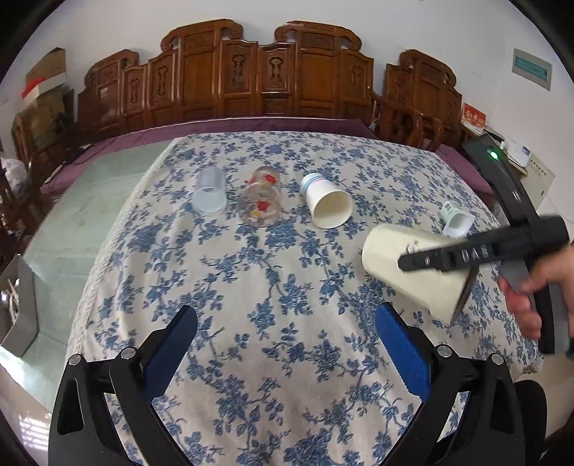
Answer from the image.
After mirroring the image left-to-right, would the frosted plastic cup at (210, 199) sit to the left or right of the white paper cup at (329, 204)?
right
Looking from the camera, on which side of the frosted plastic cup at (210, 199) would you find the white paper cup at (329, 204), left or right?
right
